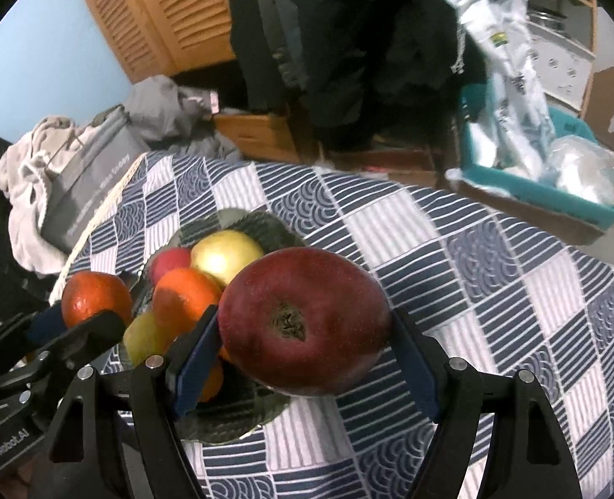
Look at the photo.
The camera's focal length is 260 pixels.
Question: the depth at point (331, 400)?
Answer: 18.2 cm

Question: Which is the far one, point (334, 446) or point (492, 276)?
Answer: point (492, 276)

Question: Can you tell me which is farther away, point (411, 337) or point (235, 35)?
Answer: point (235, 35)

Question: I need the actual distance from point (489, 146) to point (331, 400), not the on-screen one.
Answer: 45.3 cm

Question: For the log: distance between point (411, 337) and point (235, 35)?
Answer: 61.0 cm

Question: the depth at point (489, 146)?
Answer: 34.7 cm

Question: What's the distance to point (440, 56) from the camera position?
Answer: 30.8 cm

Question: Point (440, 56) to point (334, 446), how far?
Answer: 54.1 cm

